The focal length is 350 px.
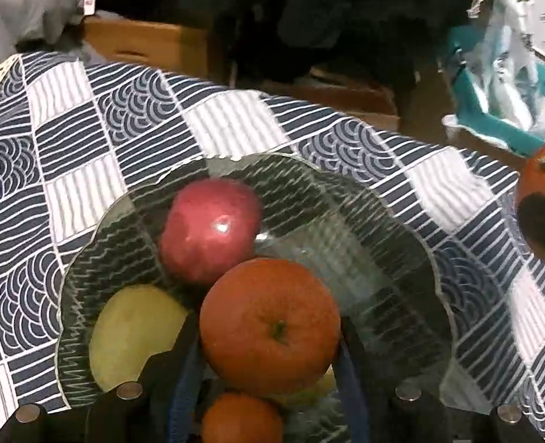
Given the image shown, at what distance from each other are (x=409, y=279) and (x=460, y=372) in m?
0.082

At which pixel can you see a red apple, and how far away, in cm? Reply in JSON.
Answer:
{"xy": [210, 229], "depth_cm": 20.9}

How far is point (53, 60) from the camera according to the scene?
1.084 feet

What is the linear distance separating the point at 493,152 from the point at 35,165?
0.609 meters

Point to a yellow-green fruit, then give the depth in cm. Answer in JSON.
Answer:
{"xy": [133, 334], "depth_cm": 17.1}

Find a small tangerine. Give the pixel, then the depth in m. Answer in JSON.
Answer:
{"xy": [243, 425], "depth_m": 0.170}

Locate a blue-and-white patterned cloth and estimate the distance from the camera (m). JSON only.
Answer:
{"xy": [130, 133], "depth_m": 0.307}

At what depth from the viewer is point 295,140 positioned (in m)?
0.316

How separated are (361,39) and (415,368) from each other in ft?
1.898

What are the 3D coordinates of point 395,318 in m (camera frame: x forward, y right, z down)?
(0.249, 0.094, 0.073)

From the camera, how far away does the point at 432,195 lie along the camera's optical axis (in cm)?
29.5

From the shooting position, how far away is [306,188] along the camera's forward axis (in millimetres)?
280

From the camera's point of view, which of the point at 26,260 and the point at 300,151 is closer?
the point at 26,260

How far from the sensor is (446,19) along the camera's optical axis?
1.535 feet

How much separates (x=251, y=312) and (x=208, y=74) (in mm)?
758

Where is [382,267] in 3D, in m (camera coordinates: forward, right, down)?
(0.266, 0.086, 0.036)

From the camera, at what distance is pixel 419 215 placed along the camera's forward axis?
29.0cm

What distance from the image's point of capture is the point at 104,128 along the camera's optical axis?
30.9cm

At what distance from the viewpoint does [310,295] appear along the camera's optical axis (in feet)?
0.327

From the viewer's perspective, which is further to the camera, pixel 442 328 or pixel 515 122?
pixel 515 122

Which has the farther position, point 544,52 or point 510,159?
point 544,52
